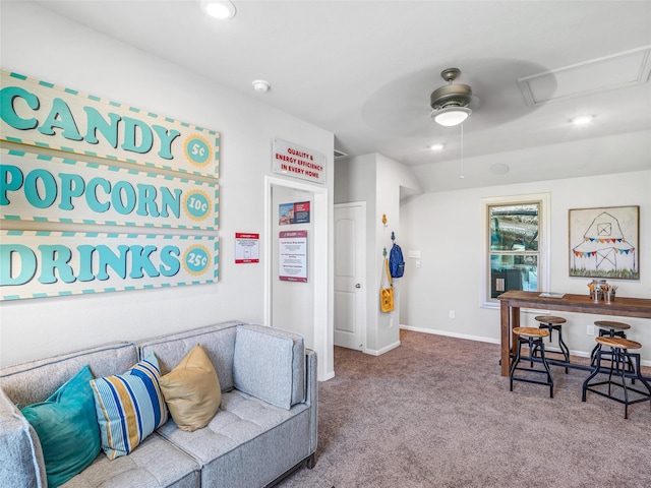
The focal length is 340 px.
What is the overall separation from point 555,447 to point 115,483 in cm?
276

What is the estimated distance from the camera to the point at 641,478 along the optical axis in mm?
2117

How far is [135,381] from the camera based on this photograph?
1756 mm

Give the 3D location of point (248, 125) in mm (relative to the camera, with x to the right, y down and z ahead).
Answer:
(-663, -1023, 2926)

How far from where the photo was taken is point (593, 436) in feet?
8.44

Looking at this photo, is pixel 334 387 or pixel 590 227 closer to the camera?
pixel 334 387

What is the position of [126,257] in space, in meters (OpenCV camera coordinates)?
(-1.26, 0.09, 2.15)

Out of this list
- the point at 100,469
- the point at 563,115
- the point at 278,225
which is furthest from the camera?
the point at 278,225

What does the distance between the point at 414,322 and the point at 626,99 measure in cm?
409

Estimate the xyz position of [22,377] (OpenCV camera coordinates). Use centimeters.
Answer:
(-140, 62, 157)

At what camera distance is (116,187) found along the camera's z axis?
6.88 ft

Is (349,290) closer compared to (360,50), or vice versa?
(360,50)

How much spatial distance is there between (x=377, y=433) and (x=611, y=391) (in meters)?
2.52

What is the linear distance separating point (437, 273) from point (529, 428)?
10.2 ft

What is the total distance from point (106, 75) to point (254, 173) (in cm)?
120

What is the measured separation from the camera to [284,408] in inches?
81.9

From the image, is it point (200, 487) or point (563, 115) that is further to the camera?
point (563, 115)

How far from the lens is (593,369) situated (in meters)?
3.45

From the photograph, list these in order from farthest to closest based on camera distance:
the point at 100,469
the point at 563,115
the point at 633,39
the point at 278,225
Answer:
1. the point at 278,225
2. the point at 563,115
3. the point at 633,39
4. the point at 100,469

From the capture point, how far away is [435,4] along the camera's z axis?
6.03ft

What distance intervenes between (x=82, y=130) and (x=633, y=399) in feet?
16.1

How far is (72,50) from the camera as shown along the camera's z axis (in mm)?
1979

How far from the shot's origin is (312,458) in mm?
2211
